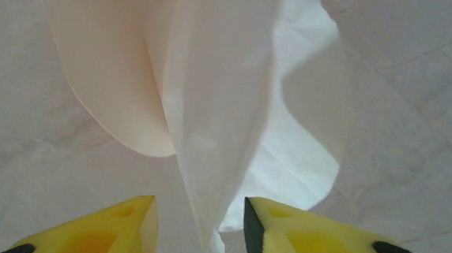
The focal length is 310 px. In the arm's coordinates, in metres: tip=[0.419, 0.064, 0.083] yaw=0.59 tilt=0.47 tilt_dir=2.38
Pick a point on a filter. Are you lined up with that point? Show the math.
Filter: at (208, 103)
Spot straight below the gripper: (216, 163)
Offset right in the image ≈ -0.004 m
Offset up in the image ≈ 0.030 m
Image right, in the arm's axes = (cos(yaw), sin(yaw)) = (cos(0.59), sin(0.59)) = (0.831, 0.556)
Image up, in the arm's axes = (-sin(yaw), cos(yaw)) = (-0.556, 0.831)
Move = offset right · image right + offset up · image up = -0.004 · (0.831, 0.556) + 0.030 · (-0.556, 0.831) = (-0.020, 0.023) m
Goal = tip + move = (0.419, 0.064) + (-0.020, 0.023) = (0.399, 0.087) m
Length of the move = √((-0.020)² + 0.023²) = 0.030 m
Lined up (within 0.02 m)? 0.030 ≥ 0.02, so no
